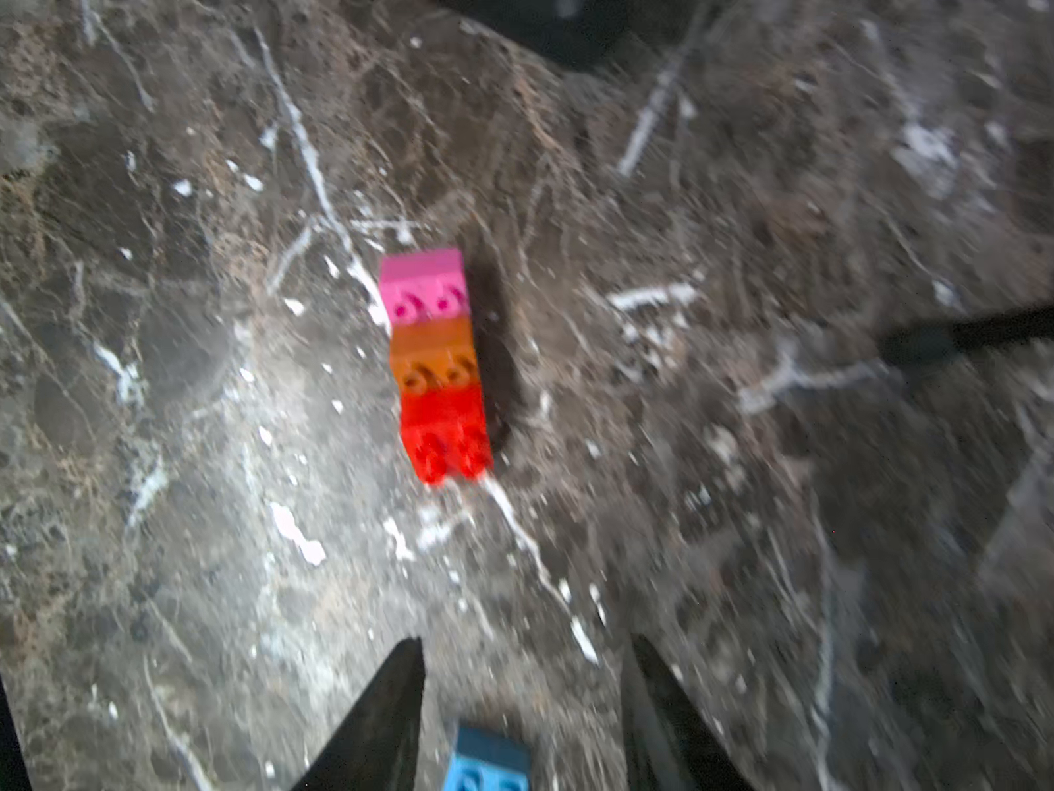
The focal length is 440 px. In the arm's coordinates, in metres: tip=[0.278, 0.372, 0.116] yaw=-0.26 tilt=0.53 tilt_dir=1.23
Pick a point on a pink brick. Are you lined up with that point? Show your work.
Pink brick: pixel (421, 278)
Spot straight below the gripper: (505, 544)
Gap right in the image ~ -0.032 m
Gap up in the image ~ 0.098 m
Image right, in the arm's axes = (cos(yaw), sin(yaw)) = (cos(-0.26), sin(-0.26)) = (0.966, -0.257)
Image up, in the arm's axes = (-sin(yaw), cos(yaw)) = (0.257, 0.966)
Move = gap right * image right + gap up * image up = -0.032 * (0.966, -0.257) + 0.098 * (0.257, 0.966) = (-0.006, 0.103) m
Goal = tip + move = (0.278, 0.372) + (-0.006, 0.103) = (0.272, 0.475) m
Distance to move = sqrt((-0.006)**2 + 0.103**2) = 0.103 m
Lined up (within 0.02 m)? 0.103 >= 0.02, so no
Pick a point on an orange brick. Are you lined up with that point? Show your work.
Orange brick: pixel (430, 347)
Spot straight below the gripper: (505, 544)
Gap right in the image ~ -0.029 m
Gap up in the image ~ 0.075 m
Image right, in the arm's axes = (cos(yaw), sin(yaw)) = (cos(-0.26), sin(-0.26)) = (0.966, -0.257)
Image up, in the arm's axes = (-sin(yaw), cos(yaw)) = (0.257, 0.966)
Move = gap right * image right + gap up * image up = -0.029 * (0.966, -0.257) + 0.075 * (0.257, 0.966) = (-0.009, 0.080) m
Goal = tip + move = (0.278, 0.372) + (-0.009, 0.080) = (0.269, 0.452) m
Distance to move = sqrt((-0.009)**2 + 0.080**2) = 0.081 m
Lined up (within 0.02 m)? 0.081 >= 0.02, so no
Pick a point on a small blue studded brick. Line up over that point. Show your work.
Small blue studded brick: pixel (487, 762)
Spot straight below the gripper: (505, 544)
Gap right in the image ~ -0.007 m
Gap up in the image ~ -0.078 m
Image right, in the arm's axes = (cos(yaw), sin(yaw)) = (cos(-0.26), sin(-0.26)) = (0.966, -0.257)
Image up, in the arm's axes = (-sin(yaw), cos(yaw)) = (0.257, 0.966)
Move = gap right * image right + gap up * image up = -0.007 * (0.966, -0.257) + (-0.078) * (0.257, 0.966) = (-0.027, -0.074) m
Goal = tip + move = (0.278, 0.372) + (-0.027, -0.074) = (0.251, 0.298) m
Distance to move = sqrt((-0.027)**2 + (-0.074)**2) = 0.079 m
Lined up to begin with (within 0.02 m)? 0.079 >= 0.02, so no
